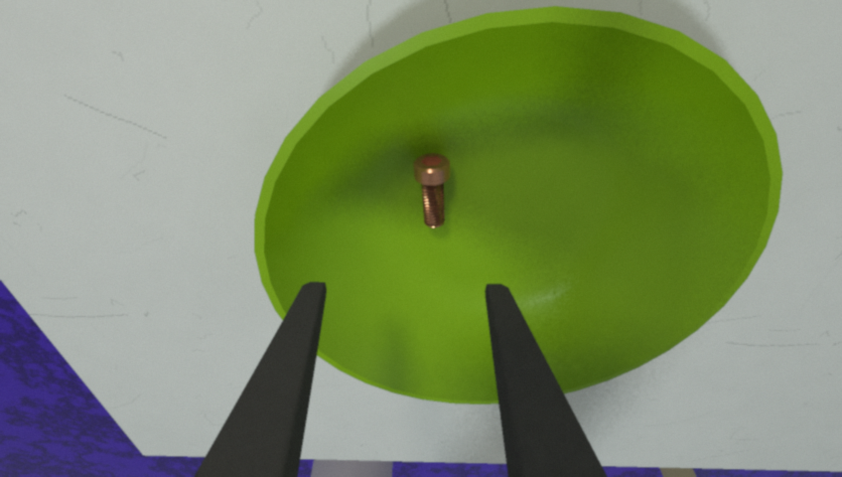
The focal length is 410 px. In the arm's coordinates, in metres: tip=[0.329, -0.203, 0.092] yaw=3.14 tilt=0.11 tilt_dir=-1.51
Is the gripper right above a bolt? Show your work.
Bolt: at (432, 182)
Spot straight below the gripper: (409, 171)
Error right in the picture ≈ 0.008 m
Error up in the picture ≈ 0.004 m
Picture right, in the arm's axes = (cos(yaw), sin(yaw)) = (cos(3.14), sin(3.14)) = (-1.000, 0.002)
Picture up, in the arm's axes = (-sin(yaw), cos(yaw)) = (-0.002, -1.000)
Move = error right · picture right + error up · picture up = 0.008 · (-1.000, 0.002) + 0.004 · (-0.002, -1.000) = (-0.008, -0.004) m
Goal = tip + move = (0.329, -0.203) + (-0.008, -0.004) = (0.321, -0.207) m
Length of the move = √((-0.008)² + (-0.004)²) = 0.009 m
Lined up (within 0.02 m)? 0.009 < 0.02, so yes
